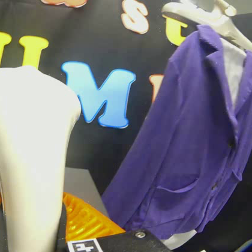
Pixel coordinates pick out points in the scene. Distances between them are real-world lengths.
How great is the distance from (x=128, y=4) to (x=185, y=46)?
0.717 m

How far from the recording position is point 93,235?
3.47 inches

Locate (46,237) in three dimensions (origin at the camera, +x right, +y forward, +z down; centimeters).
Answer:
(-3.6, 9.2, 7.6)

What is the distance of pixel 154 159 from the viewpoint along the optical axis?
39.7cm

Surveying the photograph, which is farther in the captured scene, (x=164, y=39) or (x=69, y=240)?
(x=164, y=39)

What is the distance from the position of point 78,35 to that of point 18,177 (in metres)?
0.887

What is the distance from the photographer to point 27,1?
2.161 feet

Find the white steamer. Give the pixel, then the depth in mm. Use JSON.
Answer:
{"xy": [26, 136], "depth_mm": 101}

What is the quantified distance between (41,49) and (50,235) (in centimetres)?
86.6

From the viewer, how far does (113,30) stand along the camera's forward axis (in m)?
0.869

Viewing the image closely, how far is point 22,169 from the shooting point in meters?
0.097

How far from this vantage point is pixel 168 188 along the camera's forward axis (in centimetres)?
40.8

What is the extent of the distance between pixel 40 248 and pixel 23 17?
95.1 cm

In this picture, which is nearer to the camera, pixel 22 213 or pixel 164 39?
pixel 22 213

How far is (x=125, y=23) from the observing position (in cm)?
88.6

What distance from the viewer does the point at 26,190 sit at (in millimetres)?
95

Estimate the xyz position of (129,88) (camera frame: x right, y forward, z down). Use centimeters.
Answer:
(2.6, 96.8, -20.6)
